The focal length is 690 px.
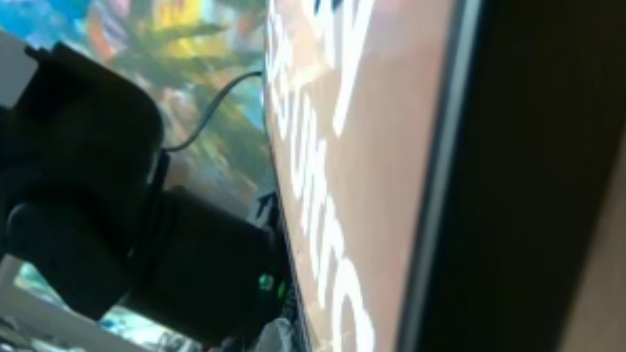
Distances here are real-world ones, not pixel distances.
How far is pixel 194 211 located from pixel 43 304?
124.3 cm

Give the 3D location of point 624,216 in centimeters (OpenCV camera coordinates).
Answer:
(9.9, 1.3, 22.0)

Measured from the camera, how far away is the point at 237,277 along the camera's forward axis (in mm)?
320

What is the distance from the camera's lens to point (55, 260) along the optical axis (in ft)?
0.905

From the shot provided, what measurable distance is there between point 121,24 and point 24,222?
1027 mm

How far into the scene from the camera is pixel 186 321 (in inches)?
12.47

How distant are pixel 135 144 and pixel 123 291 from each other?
0.206ft

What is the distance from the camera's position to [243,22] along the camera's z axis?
110.9cm

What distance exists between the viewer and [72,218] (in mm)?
274

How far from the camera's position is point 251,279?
1.057ft

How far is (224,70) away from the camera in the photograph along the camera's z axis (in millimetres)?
1244

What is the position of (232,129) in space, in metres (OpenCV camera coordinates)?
(-0.161, -0.094, 1.370)

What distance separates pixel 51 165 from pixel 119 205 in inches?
1.28

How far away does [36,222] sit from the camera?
0.266 meters

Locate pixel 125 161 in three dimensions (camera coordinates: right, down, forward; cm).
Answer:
(-8.0, -0.7, 29.1)

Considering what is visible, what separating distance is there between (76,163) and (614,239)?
0.202 m

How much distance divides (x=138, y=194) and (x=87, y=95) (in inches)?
1.88

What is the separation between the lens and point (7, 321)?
4.554 ft
